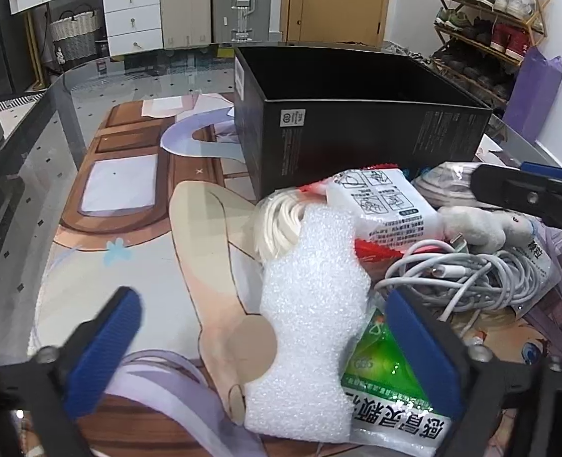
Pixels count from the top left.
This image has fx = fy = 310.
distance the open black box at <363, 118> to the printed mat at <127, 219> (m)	0.155
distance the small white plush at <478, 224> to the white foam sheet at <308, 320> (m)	0.114
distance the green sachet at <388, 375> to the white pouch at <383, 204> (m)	0.080
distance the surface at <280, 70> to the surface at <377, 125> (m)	0.115
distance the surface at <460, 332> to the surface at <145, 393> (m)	0.159
